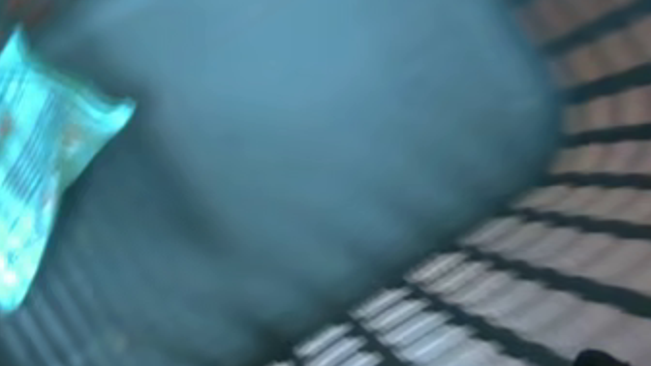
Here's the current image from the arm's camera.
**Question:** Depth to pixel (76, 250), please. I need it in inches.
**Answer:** The camera is separated from pixel (76, 250) by 13.5 in.

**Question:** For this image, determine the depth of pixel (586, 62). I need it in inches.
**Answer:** The range from the camera to pixel (586, 62) is 14.1 in.

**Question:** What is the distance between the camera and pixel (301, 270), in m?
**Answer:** Pixel (301, 270) has a depth from the camera of 0.366 m.

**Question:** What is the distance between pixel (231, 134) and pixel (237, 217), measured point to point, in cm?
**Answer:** The actual distance between pixel (231, 134) and pixel (237, 217) is close to 4.8 cm.

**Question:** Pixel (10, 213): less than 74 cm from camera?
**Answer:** Yes.

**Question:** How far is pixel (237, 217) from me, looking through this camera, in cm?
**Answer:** Pixel (237, 217) is at a depth of 36.1 cm.

